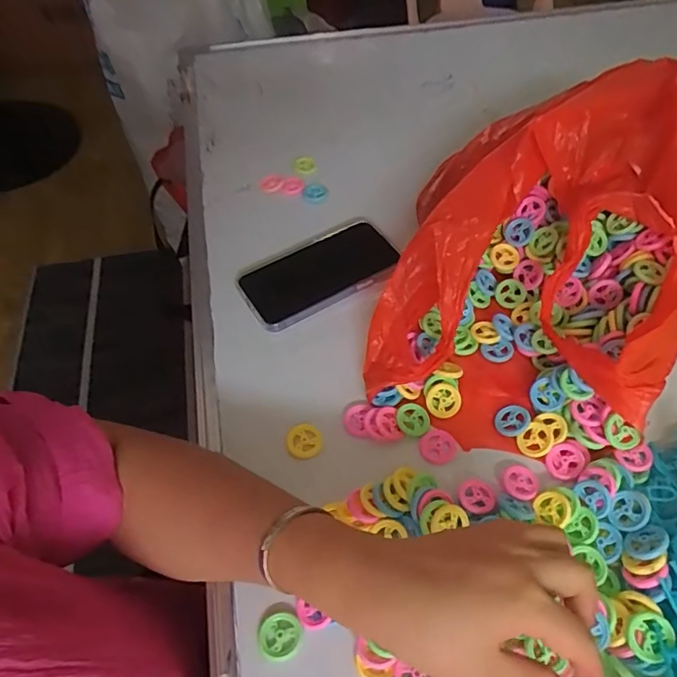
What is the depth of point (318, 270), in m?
0.51
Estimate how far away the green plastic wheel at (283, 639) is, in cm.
34.3
